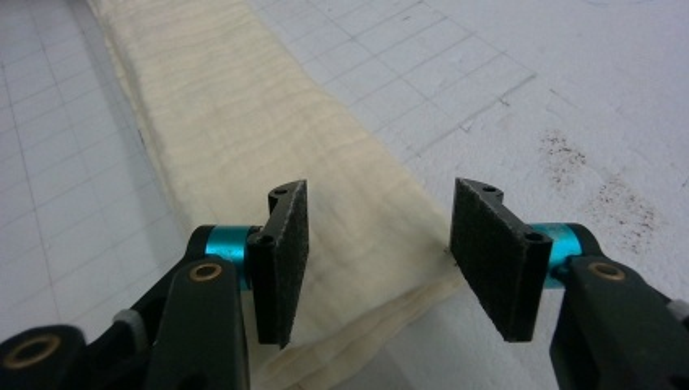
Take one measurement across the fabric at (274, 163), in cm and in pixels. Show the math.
Real size ≈ 7.9 cm
Edges: (174, 209), (359, 125)
Size in pixels = √((359 − 174)² + (209 − 125)²) = 203 px
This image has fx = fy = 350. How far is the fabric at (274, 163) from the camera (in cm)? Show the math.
Distance = focal length × real size / size in pixels = 350 × 7.9 / 203 = 13.6 cm
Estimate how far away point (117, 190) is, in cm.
14.9
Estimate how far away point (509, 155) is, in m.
0.139
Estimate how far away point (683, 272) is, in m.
0.111
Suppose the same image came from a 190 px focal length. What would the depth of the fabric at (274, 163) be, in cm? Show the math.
Distance = focal length × real size / size in pixels = 190 × 7.9 / 203 = 7.4 cm
